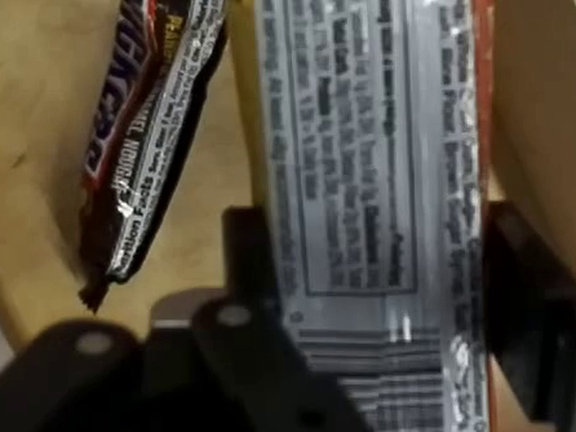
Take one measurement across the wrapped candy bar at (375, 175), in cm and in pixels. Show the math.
Real size ~ 3.8 cm
Endpoints: (252, 175), (484, 175)
Apparent size = 484 - 252 = 232 px
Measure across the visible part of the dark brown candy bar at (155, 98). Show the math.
Real size ~ 3.2 cm
Endpoints: (102, 86), (203, 110)
Apparent size = sqrt((203 - 102)**2 + (110 - 86)**2) = 104 px
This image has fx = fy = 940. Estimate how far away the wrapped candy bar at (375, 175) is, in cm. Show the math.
Distance from the camera = focal length * real size / apparent size = 940 * 3.8 / 232 = 15.4 cm
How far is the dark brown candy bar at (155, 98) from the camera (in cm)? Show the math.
Distance from the camera = focal length * real size / apparent size = 940 * 3.2 / 104 = 28.9 cm
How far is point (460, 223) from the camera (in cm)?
15.5
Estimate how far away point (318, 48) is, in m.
0.15
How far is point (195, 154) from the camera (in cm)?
32.3
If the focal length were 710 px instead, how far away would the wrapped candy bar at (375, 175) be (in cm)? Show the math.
Distance from the camera = focal length * real size / apparent size = 710 * 3.8 / 232 = 11.6 cm
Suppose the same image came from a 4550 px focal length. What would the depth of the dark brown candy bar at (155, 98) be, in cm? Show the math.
Distance from the camera = focal length * real size / apparent size = 4550 * 3.2 / 104 = 140.0 cm
